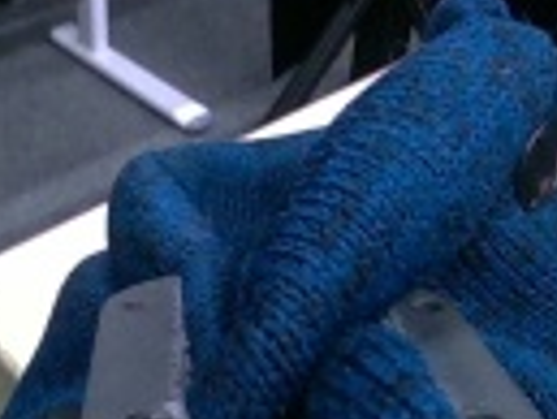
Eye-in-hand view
Say whether the spot at pixel 153,386 is located less than 170 mm from the camera that shot this. yes
Say whether the spot at pixel 226,131 is located less than 5000 mm from the camera that shot this. yes
Say whether the blue knit at 399,343 is located less than 50 mm from the camera that shot this. no
Say whether the spot at pixel 287,53 is located less than 3100 mm from the camera that shot this. yes
Say whether the spot at pixel 451,71 is located less than 200 mm from the camera that shot this. yes
Say whether the spot at pixel 481,166 is located less than 50 mm from the camera that shot this. no
So how far away from us is the spot at pixel 468,174 in this picture (millimetres)? No need to be exact. about 95 mm
